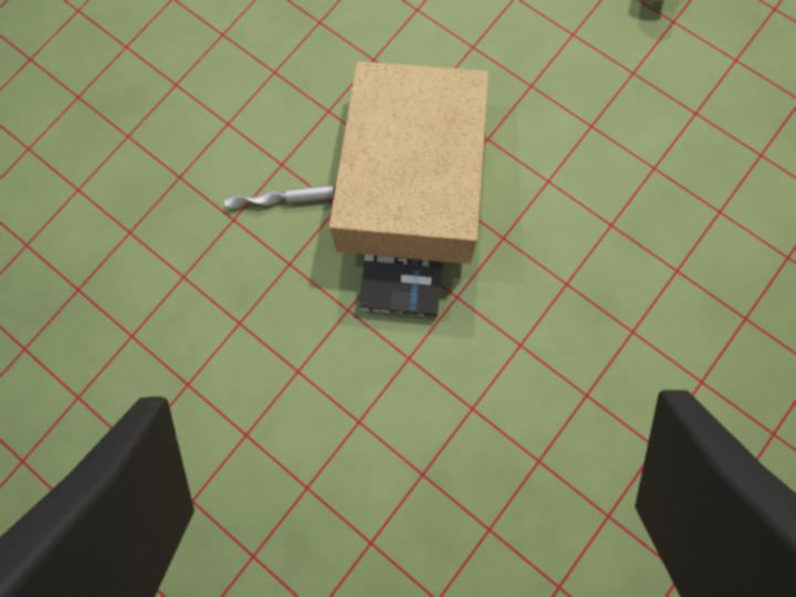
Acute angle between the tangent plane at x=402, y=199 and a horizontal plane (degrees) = 8
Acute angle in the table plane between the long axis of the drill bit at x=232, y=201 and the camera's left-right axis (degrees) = 5
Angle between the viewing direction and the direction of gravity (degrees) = 11
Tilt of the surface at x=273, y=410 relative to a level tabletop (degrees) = 0
